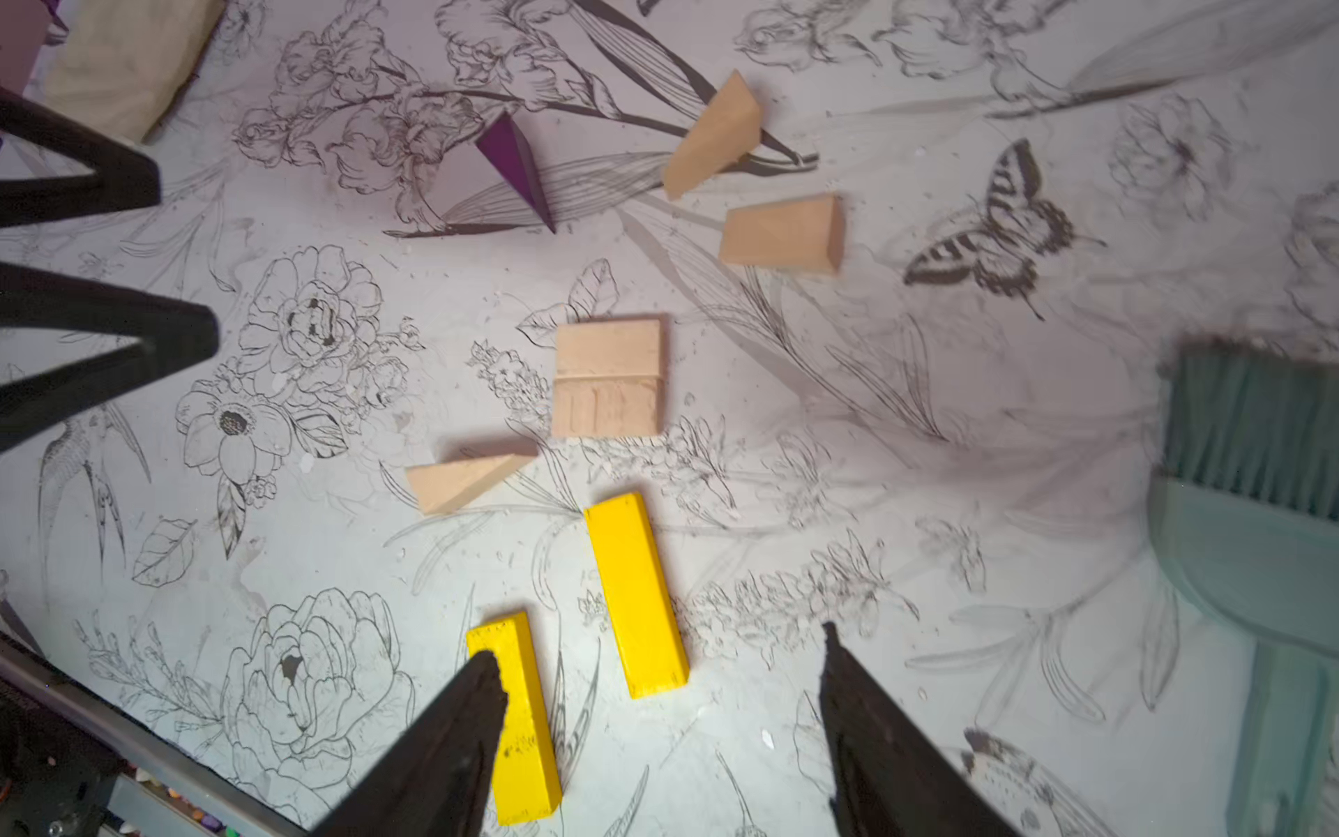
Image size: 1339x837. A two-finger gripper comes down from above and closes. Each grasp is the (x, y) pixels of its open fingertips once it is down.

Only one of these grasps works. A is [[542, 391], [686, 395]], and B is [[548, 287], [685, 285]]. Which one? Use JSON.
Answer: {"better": "A", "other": "misses"}

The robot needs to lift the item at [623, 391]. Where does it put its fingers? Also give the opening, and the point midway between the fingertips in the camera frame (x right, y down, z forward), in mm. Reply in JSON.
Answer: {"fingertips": [[544, 384], [684, 382]], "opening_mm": 82, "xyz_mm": [-26, -14, 267]}

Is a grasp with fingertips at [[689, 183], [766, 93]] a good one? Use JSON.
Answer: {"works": false, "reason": "finger_hits_object"}

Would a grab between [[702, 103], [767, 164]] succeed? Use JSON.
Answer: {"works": true}

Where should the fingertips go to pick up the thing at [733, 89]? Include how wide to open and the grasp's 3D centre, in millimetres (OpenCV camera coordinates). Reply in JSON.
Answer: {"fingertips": [[674, 123], [773, 181]], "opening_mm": 68, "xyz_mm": [37, -137, 268]}

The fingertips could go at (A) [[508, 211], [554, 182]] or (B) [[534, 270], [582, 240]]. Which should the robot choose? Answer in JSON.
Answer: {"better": "A", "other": "misses"}

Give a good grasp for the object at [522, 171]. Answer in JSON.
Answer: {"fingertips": [[505, 209], [556, 158]]}

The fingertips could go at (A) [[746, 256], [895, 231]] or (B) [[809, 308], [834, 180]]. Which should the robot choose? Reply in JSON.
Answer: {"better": "B", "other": "slips"}

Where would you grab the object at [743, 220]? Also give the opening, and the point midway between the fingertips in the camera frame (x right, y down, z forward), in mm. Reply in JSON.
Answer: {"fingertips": [[776, 288], [799, 190]], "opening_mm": 53, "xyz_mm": [70, -86, 257]}

